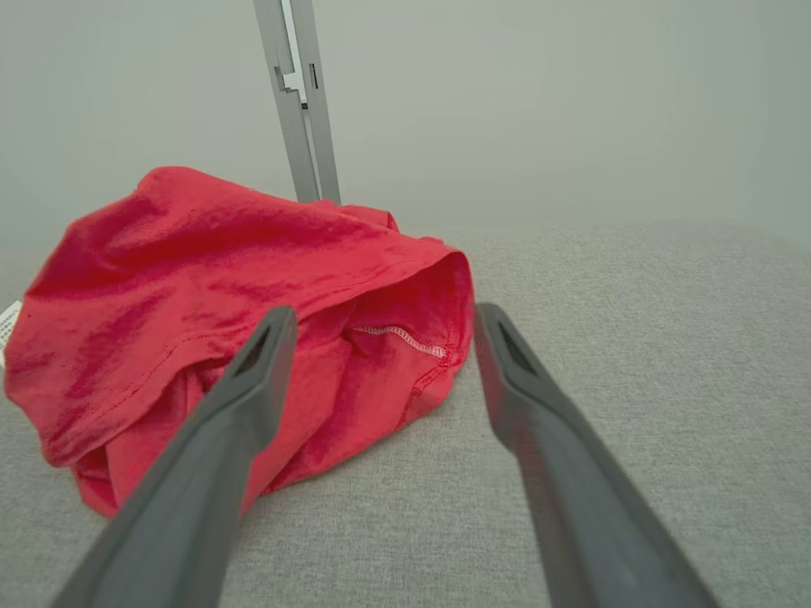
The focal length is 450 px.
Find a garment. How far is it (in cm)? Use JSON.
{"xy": [170, 271], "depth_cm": 23.9}
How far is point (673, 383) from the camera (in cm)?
25.6
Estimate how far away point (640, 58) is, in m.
0.59
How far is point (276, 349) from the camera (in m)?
0.09
